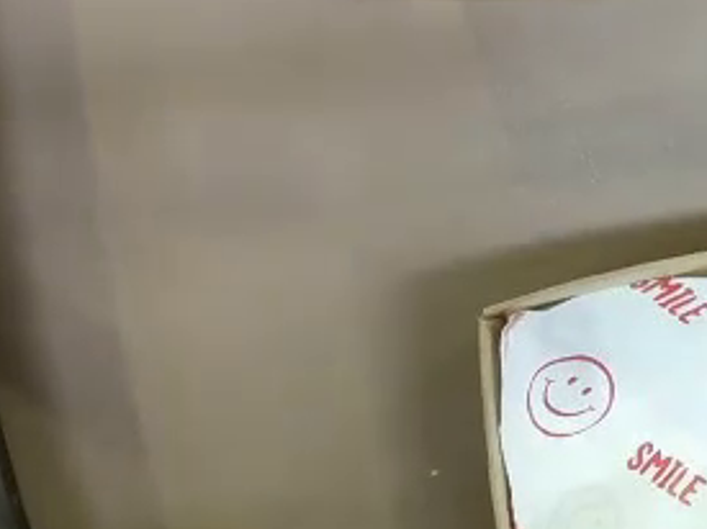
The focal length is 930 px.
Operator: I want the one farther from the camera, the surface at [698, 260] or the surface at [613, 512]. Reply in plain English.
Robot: That's the surface at [613, 512].
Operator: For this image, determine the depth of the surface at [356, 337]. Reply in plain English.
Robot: I'd estimate 18.3 centimeters.
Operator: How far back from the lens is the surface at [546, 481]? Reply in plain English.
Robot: Roughly 17.7 centimeters from the viewpoint.
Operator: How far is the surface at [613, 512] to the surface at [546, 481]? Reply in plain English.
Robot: Approximately 2.0 centimeters.
